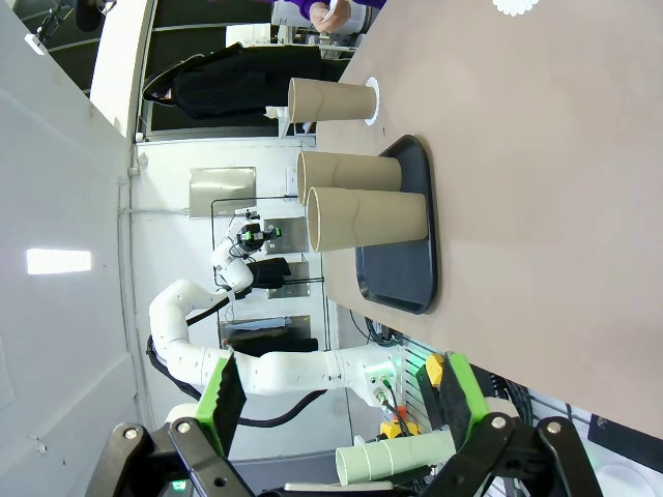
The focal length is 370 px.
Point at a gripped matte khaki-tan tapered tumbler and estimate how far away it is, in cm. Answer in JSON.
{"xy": [344, 217], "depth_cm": 45.6}
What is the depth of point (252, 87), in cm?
215.4
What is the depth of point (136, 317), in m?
3.87
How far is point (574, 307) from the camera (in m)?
0.26
